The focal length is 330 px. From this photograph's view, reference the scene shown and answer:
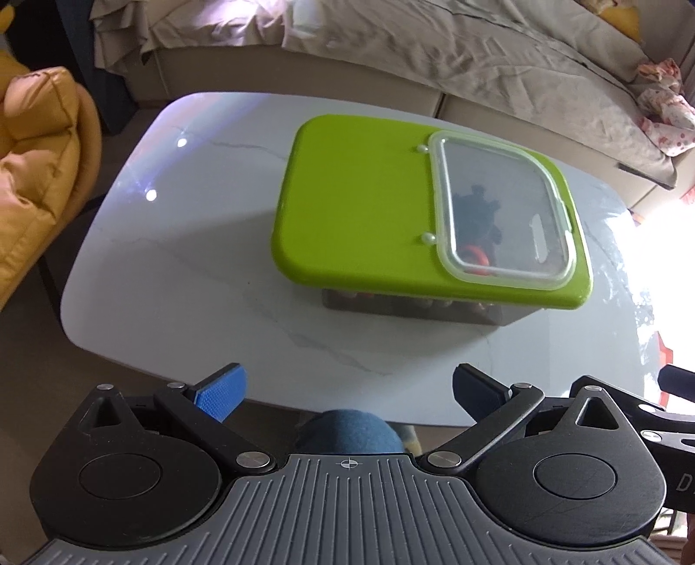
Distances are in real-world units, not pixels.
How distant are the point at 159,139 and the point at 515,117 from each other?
1064 millimetres

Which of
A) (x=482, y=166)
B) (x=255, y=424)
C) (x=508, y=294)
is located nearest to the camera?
(x=508, y=294)

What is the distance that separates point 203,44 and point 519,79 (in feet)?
3.41

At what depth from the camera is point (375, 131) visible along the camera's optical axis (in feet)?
1.19

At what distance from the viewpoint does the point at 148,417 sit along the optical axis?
82 millimetres

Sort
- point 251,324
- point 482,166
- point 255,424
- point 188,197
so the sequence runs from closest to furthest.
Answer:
point 482,166
point 251,324
point 188,197
point 255,424

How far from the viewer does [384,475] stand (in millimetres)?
58

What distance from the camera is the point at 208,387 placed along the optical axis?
103 millimetres

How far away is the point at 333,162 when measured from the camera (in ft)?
1.11

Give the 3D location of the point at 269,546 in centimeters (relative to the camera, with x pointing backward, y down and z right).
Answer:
(-3.8, 4.1, -1.2)

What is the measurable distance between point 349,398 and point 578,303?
30.2 cm

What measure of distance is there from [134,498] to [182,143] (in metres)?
0.65

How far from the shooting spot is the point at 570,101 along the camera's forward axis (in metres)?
0.77

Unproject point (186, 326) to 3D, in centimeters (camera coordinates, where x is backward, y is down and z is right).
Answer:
(-40.4, 5.2, -21.8)

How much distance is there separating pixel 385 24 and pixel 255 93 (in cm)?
51.6

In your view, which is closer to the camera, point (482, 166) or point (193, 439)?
point (193, 439)

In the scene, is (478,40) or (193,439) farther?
(478,40)

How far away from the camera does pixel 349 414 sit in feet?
1.14

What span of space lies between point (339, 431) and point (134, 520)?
0.30 m

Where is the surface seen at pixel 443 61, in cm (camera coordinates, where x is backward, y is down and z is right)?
(-78.4, -69.4, 29.5)

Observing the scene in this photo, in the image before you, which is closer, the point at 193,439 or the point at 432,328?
the point at 193,439

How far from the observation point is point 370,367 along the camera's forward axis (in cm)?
40.9

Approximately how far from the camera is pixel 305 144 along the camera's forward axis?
13.72 inches
